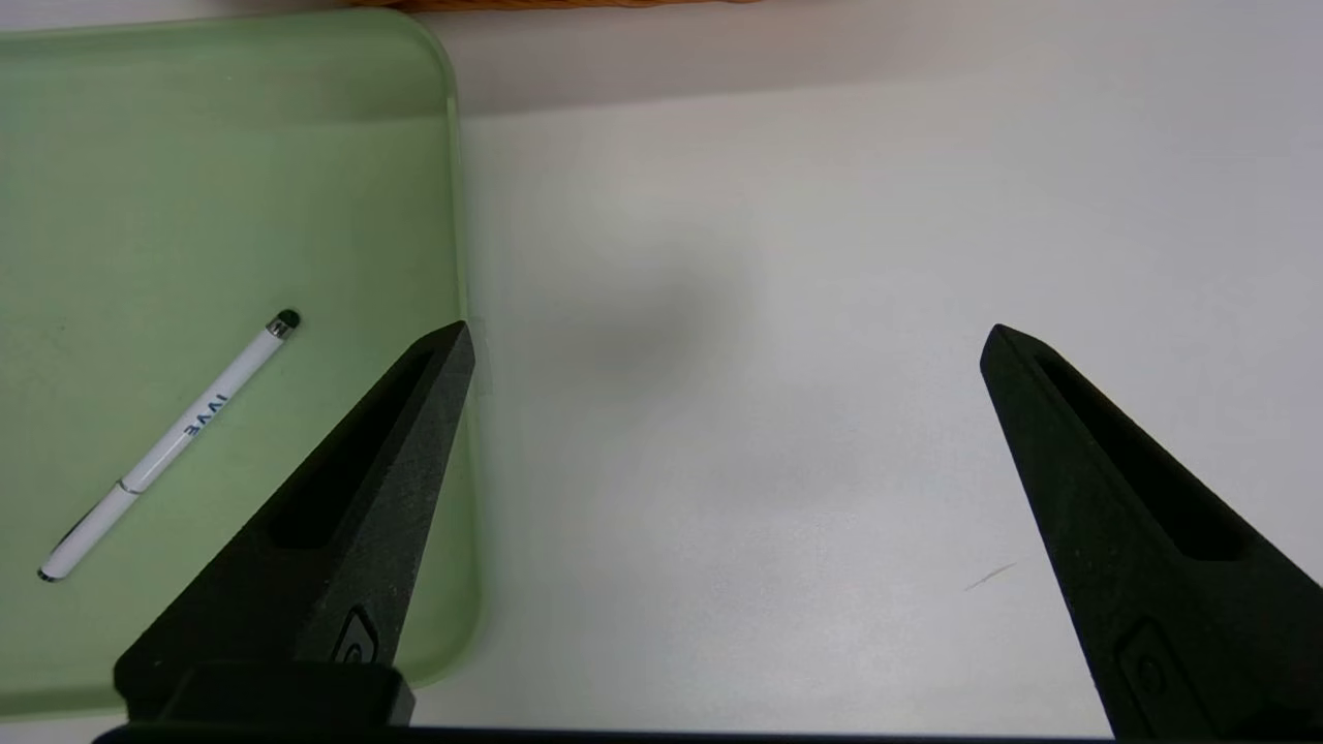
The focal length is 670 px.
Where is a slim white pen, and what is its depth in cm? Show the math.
Position in the image: (172, 443)
Edges: (43, 580), (294, 311)
Span in the image = sqrt((294 - 43)**2 + (580 - 311)**2) = 368 px
Real span ~ 14.1 cm
Distance from the camera = focal length * real span / span in the image = 670 * 14.1 / 368 = 25.7 cm
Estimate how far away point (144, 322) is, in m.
0.27
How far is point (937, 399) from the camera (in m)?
0.27
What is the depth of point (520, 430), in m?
0.27
